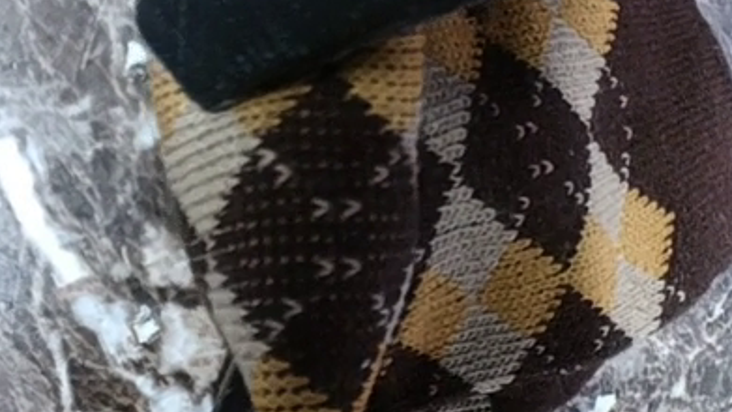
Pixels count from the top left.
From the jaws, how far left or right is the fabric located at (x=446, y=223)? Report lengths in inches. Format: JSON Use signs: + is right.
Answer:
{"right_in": 0.8}
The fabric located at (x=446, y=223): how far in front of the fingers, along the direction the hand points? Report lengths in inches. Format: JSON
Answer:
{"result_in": 0.8}
